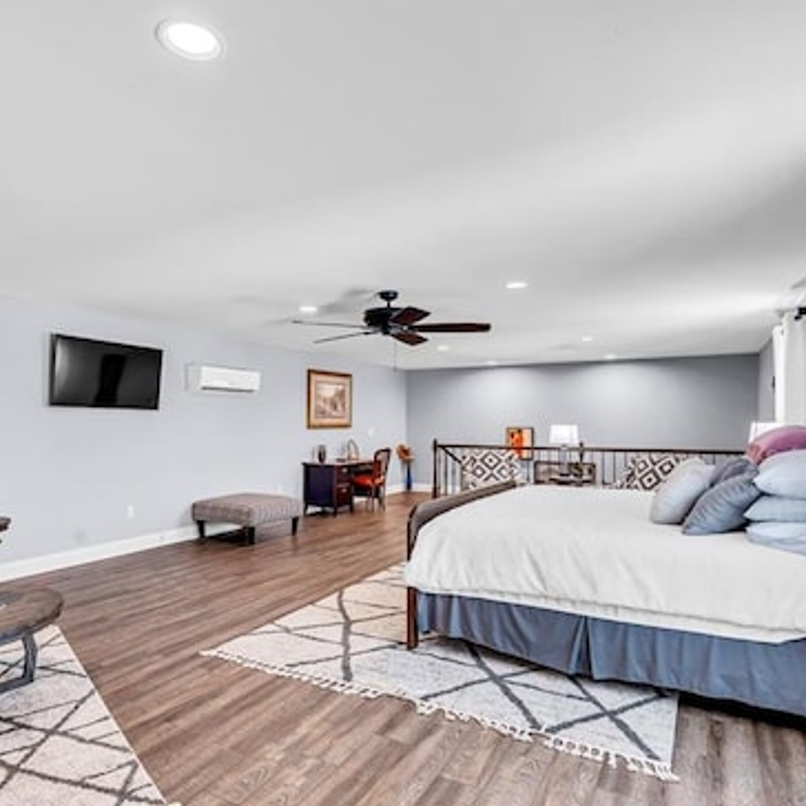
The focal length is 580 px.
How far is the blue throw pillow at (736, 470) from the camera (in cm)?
331.0
